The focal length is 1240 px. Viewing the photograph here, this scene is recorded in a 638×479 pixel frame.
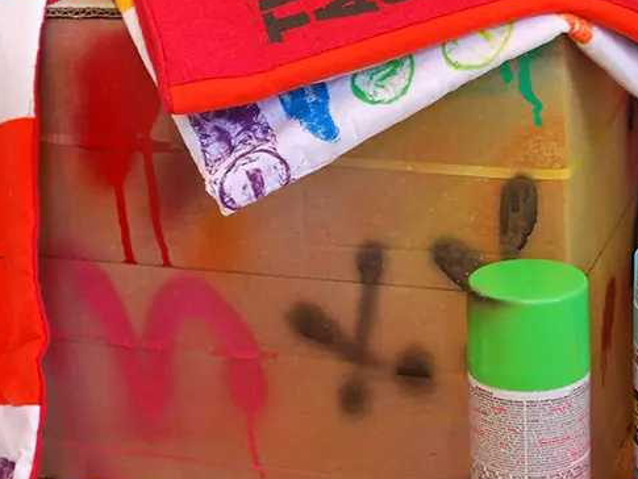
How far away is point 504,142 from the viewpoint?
71cm

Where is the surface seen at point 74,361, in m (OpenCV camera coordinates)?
(-0.17, 0.08, 0.86)

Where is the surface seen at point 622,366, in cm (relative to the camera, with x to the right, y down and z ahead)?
(21, 9, 88)

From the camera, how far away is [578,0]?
0.68 metres

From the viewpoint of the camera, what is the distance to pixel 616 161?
82 cm

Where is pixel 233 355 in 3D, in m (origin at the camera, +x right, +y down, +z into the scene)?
(-0.06, 0.08, 0.82)

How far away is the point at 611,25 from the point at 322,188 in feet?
0.63

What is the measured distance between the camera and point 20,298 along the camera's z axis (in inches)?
31.2

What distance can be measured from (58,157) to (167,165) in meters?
0.08

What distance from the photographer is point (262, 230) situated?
78 cm

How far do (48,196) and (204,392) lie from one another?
0.55 feet

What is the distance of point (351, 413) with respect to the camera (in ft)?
2.63

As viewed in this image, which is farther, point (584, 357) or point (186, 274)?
point (186, 274)

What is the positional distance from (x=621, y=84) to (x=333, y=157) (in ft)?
0.59

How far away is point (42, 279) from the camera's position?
2.78 ft

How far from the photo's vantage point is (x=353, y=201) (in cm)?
75

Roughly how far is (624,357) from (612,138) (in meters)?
0.17

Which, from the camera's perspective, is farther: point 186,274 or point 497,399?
point 186,274

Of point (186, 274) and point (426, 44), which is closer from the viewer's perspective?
point (426, 44)

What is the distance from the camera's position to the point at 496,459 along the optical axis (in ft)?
2.26

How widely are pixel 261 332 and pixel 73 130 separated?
0.18m
